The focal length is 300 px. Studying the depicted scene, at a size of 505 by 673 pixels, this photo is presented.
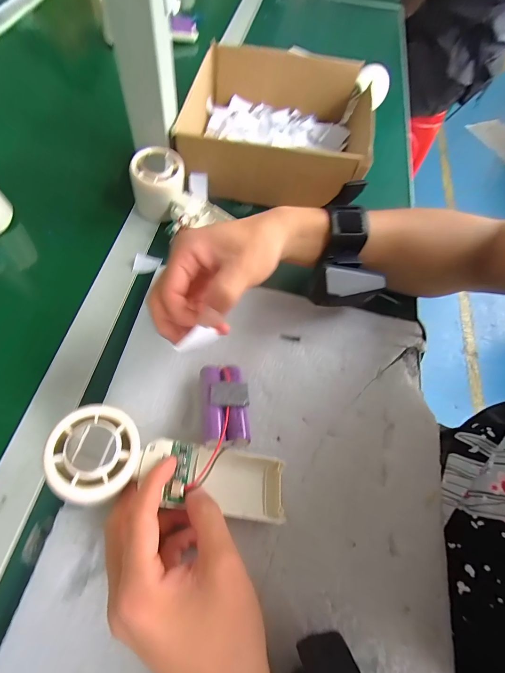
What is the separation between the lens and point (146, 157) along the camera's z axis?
31.7cm

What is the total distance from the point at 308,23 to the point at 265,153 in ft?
2.394

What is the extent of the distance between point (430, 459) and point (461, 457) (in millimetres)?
107

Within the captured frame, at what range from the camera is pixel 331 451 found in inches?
10.05

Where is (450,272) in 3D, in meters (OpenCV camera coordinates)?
(0.183, -0.059, 0.317)

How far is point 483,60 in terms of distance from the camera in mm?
1002

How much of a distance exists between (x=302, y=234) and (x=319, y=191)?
13.8 centimetres

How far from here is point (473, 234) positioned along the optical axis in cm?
30.9

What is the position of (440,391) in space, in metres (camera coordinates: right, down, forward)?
(0.630, 0.199, 1.137)

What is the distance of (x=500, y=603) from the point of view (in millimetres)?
220

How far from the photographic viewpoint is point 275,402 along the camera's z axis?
0.869 ft

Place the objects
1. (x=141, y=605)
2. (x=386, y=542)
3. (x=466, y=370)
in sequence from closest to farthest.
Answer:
(x=141, y=605)
(x=386, y=542)
(x=466, y=370)

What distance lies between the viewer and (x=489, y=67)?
1.037 meters

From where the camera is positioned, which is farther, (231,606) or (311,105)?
(311,105)

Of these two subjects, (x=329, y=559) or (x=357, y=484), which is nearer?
(x=329, y=559)

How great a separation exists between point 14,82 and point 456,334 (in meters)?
1.853

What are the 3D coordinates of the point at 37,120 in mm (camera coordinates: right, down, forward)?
(-850, -835, 1091)

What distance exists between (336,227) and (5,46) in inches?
54.58

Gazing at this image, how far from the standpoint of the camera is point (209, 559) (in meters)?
0.159

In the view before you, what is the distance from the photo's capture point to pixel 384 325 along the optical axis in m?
0.324

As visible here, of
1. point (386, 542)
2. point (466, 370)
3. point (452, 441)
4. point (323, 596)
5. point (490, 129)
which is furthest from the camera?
point (490, 129)

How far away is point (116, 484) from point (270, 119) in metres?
0.479
